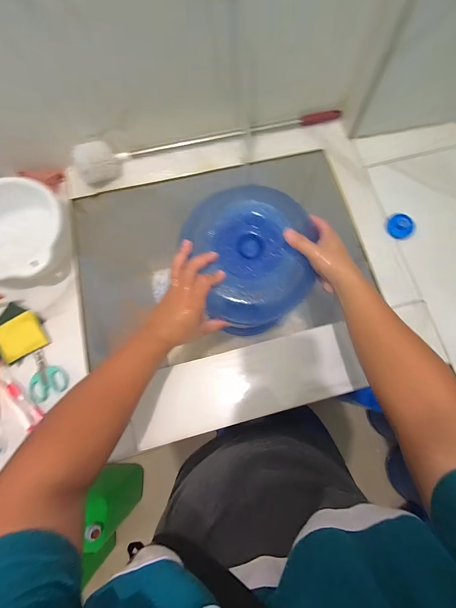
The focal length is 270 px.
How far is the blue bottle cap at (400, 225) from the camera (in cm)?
56.1
